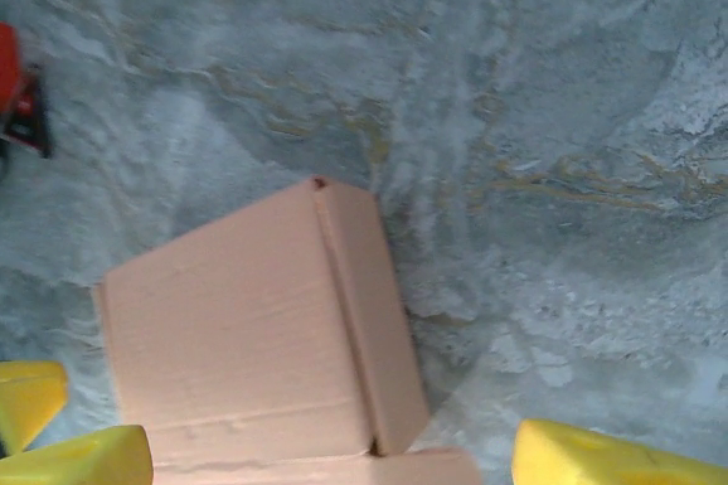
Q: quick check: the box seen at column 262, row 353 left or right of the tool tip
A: left
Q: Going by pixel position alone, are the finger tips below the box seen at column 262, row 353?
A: yes
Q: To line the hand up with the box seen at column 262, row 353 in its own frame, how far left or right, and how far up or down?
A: 1.0 inches to the left and 1.7 inches down
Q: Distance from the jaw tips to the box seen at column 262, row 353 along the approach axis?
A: 3.5 inches
